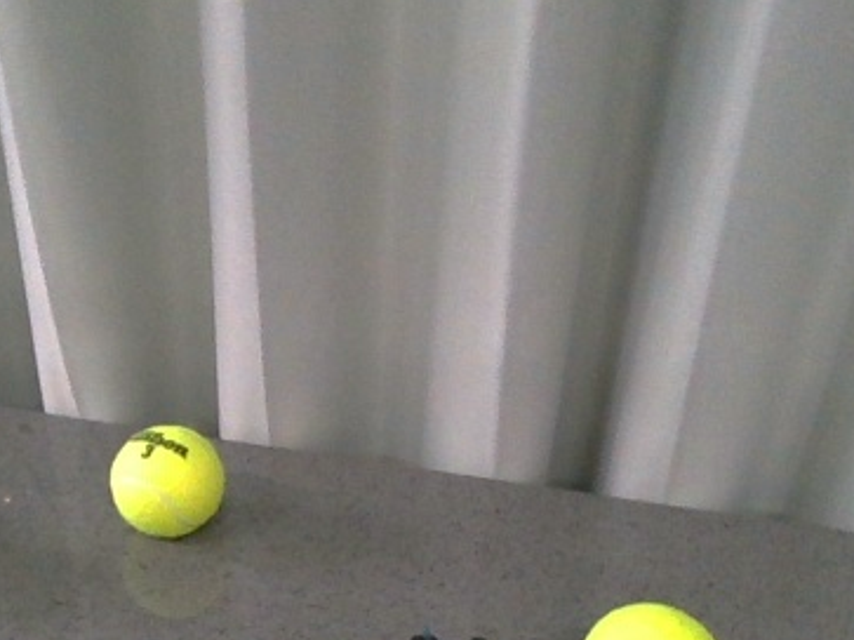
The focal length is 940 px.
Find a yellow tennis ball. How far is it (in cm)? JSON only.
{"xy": [168, 476], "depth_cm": 55.7}
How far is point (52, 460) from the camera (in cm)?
67.0
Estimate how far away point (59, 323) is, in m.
0.669
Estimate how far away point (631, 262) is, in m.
0.589
